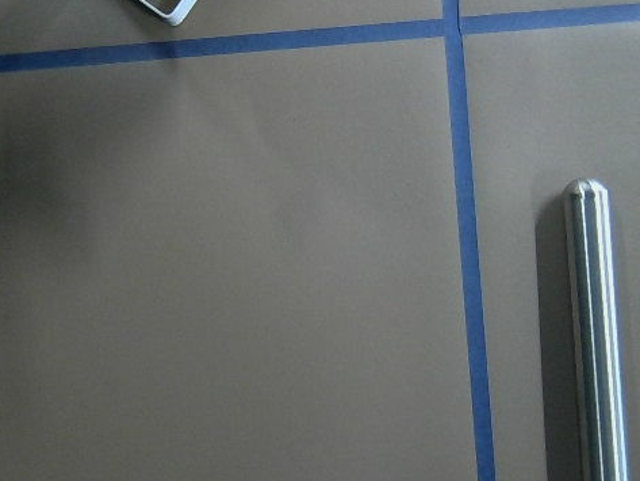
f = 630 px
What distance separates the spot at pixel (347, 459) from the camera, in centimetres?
34.7 cm.
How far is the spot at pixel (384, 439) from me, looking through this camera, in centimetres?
34.6 cm.
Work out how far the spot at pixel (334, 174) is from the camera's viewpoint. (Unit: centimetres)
34.7 cm.
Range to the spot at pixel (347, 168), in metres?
0.346 m.
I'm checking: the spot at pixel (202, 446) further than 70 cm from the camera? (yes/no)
No.
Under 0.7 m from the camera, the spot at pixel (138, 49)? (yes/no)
Yes.
